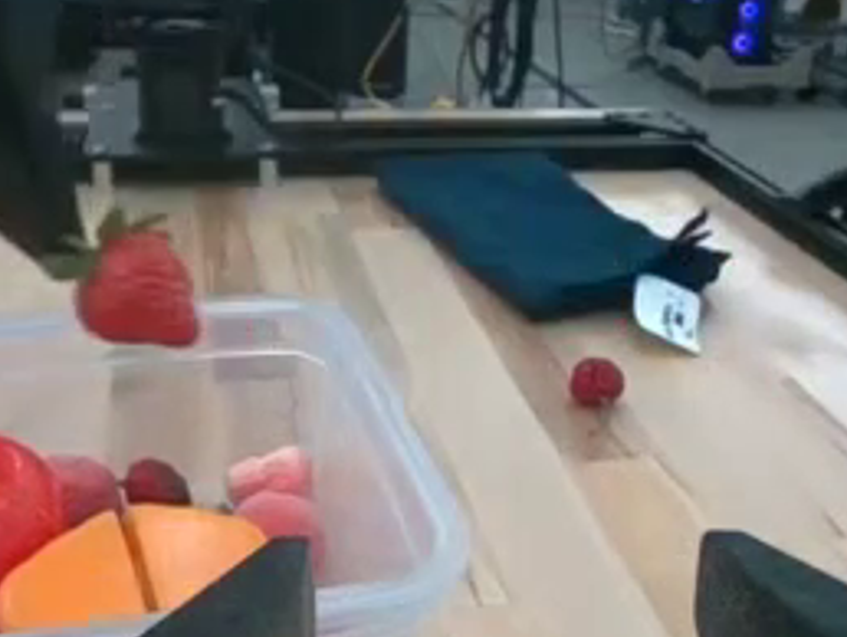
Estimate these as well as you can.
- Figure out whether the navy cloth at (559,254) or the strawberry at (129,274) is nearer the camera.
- That would be the strawberry.
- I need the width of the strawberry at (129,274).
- Approximately 31 mm.
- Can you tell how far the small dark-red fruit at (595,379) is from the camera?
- Around 455 mm.
